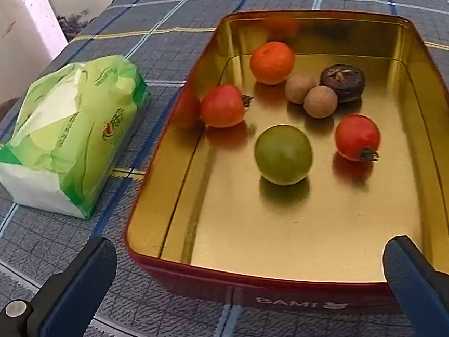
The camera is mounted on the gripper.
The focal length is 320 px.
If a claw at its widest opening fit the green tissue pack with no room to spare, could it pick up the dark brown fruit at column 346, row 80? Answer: yes
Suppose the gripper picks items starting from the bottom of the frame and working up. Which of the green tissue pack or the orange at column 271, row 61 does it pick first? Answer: the green tissue pack
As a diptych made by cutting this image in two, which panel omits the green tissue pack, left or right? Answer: right
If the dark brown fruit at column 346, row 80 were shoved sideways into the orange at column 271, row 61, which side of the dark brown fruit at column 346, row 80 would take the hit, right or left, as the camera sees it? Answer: left
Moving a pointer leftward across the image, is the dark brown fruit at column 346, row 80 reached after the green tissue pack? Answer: no
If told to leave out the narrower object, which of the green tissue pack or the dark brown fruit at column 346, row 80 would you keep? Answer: the green tissue pack
